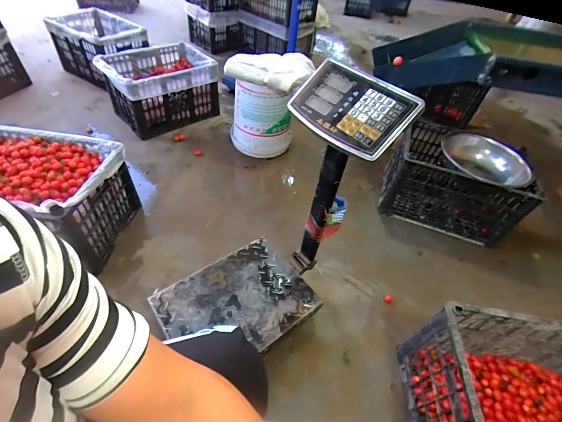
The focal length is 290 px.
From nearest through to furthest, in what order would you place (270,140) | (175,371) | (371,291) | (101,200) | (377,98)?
(175,371)
(377,98)
(101,200)
(371,291)
(270,140)

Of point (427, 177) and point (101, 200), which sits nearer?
point (101, 200)

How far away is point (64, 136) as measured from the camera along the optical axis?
0.939m

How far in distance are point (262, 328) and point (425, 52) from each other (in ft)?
4.453

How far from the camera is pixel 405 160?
42.07 inches

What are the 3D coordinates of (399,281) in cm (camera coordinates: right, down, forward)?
(42.7, 25.4, 104.8)

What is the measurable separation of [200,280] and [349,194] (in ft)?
2.809

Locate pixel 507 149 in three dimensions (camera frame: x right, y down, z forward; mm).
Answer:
(871, -235, 1116)

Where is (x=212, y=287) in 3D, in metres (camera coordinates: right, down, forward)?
(-0.199, 0.222, 0.843)

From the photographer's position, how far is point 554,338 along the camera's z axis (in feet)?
2.310

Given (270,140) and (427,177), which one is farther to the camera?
(270,140)

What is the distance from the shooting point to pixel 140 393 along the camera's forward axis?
0.834 feet

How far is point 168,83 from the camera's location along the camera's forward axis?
1.411m

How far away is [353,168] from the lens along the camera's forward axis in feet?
4.671

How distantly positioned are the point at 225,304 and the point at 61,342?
2.044 ft

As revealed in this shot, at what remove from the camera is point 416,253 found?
113.0cm

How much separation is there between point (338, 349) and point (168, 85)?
1363 mm

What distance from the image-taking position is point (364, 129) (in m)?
0.545

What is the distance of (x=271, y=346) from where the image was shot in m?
0.761

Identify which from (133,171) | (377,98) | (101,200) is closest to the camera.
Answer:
(377,98)

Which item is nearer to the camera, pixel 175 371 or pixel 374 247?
pixel 175 371

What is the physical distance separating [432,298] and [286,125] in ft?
3.095

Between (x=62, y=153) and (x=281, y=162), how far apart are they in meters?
0.894
